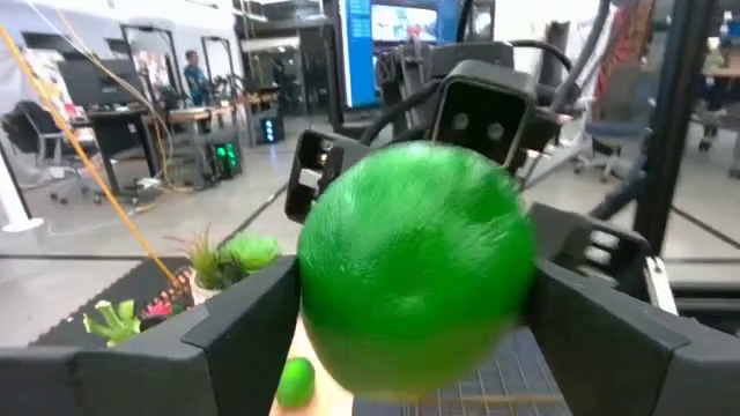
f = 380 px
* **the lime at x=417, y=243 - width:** 6 cm
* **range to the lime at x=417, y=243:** 8 cm
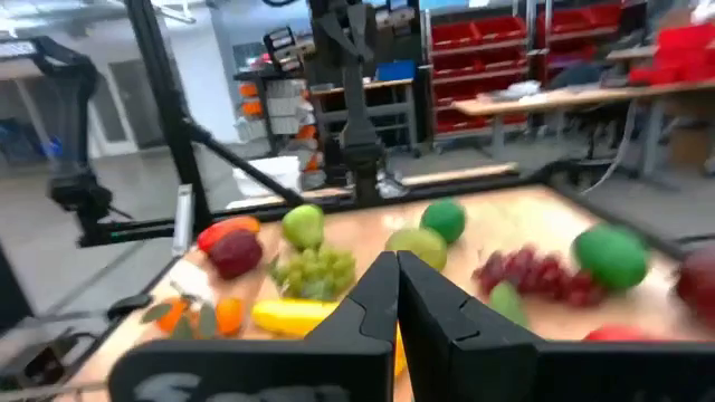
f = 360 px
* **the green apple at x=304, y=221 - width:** 7 cm
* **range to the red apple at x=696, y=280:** 33 cm
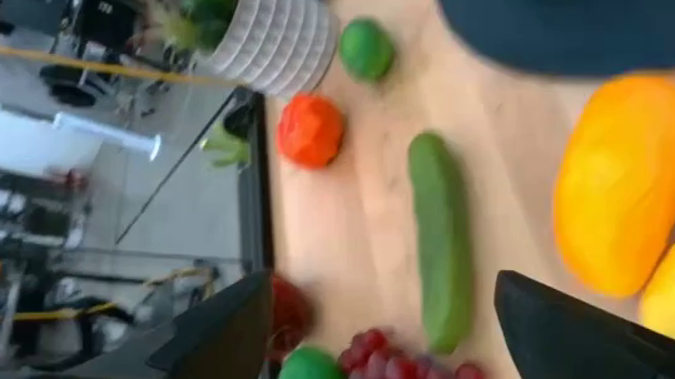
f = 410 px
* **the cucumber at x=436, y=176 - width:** 4 cm
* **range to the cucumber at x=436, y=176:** 29 cm
